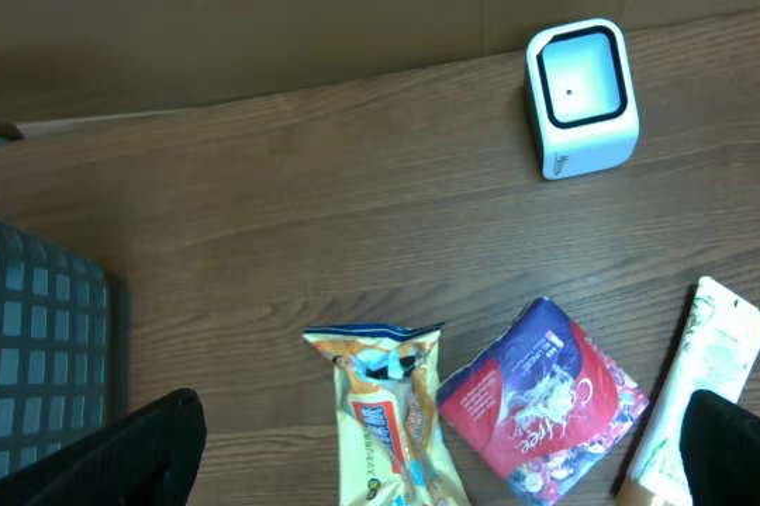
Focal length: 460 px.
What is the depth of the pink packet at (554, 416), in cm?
35.2
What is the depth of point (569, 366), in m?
0.367
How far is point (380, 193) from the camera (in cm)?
49.4
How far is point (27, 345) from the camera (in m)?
0.355
